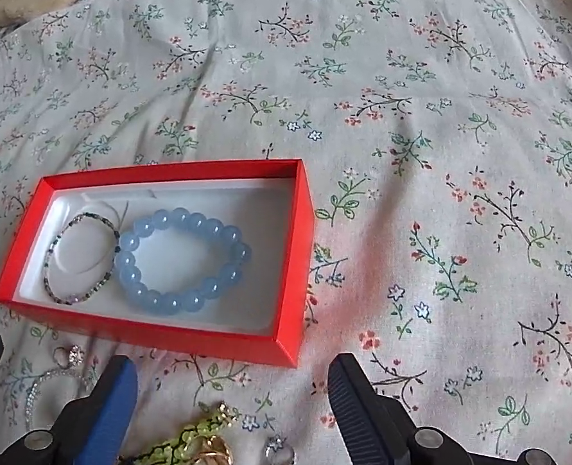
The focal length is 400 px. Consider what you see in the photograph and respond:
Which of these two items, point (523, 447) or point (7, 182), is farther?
point (7, 182)

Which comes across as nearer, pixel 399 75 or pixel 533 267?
pixel 533 267

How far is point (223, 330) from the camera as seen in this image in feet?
0.56

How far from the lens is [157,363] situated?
0.21 metres

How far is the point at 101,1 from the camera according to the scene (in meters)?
0.39

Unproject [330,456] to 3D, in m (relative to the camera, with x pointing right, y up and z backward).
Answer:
(0.025, -0.111, -0.174)

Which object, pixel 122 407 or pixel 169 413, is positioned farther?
pixel 169 413

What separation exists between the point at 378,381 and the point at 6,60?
0.59m

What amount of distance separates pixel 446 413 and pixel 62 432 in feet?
0.58

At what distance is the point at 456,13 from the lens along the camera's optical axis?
0.33 metres

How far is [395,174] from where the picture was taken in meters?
0.25

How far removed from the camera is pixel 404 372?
0.19 metres

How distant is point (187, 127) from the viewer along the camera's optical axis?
29.3cm

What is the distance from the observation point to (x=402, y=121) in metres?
0.27

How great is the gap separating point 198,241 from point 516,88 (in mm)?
309

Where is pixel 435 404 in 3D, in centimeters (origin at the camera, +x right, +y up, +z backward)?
(8.0, -8.7, -18.2)

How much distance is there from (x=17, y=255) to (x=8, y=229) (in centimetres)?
10.3

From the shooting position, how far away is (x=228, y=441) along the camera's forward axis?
0.18 metres

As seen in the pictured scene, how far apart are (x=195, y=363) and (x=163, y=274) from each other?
5.3cm

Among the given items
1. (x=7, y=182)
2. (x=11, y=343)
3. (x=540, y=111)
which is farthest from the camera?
(x=7, y=182)

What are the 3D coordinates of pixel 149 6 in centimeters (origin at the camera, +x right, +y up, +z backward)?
(-14.4, 26.1, -37.8)

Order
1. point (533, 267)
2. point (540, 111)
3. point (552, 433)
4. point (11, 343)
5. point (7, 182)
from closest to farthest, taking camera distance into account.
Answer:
point (552, 433) < point (533, 267) < point (11, 343) < point (540, 111) < point (7, 182)

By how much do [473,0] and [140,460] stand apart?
1.584 feet
